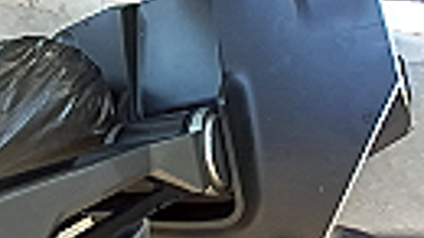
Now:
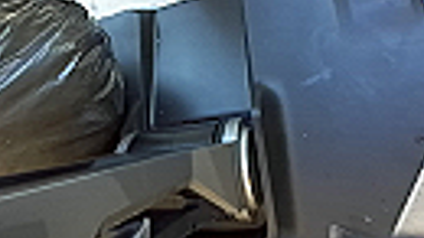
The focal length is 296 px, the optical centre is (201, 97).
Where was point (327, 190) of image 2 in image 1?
[281, 185]
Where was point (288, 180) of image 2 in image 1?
[249, 175]
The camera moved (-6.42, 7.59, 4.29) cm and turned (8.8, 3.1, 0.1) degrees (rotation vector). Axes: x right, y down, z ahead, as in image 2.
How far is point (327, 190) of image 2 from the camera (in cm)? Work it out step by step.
Match in image 1: (281, 185)
Lens distortion: small
With the camera's turn undone = (281, 185) rotated by (-8.8, -3.1, -0.1) degrees = (268, 236)
Parallax in x = 268 - 327 = -59 px
Pixels from centre = 268 - 201 = 67 px
Depth = (focal length × move right - pixels from centre × move ahead) / parallax = (296 × (-6.42) - 67 × 4.29) / (-59) = (-1900.32 - 287.43) / (-59) = -2187.75 / (-59) = 37.1 cm
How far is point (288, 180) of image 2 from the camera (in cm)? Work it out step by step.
Match in image 1: (249, 175)
Lens distortion: small
With the camera's turn undone = (249, 175) rotated by (-8.8, -3.1, -0.1) degrees = (235, 225)
Parallax in x = 235 - 288 = -53 px
Pixels from centre = 235 - 201 = 34 px
Depth = (focal length × move right - pixels from centre × move ahead) / parallax = (296 × (-6.42) - 34 × 4.29) / (-53) = (-1900.32 - 145.86) / (-53) = -2046.18 / (-53) = 38.6 cm
